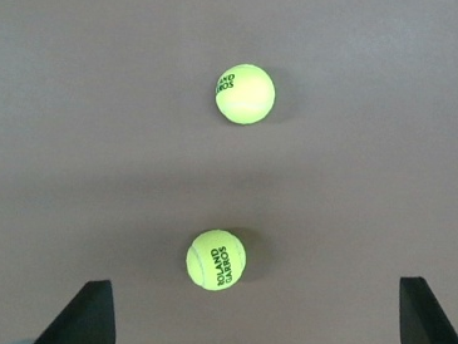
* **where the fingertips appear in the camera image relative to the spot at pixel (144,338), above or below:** above
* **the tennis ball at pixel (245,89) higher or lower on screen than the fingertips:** higher
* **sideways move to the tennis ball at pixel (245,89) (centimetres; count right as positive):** -3.3
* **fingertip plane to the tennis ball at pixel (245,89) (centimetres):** 37.5
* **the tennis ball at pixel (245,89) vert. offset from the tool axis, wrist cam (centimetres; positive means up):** 3.9
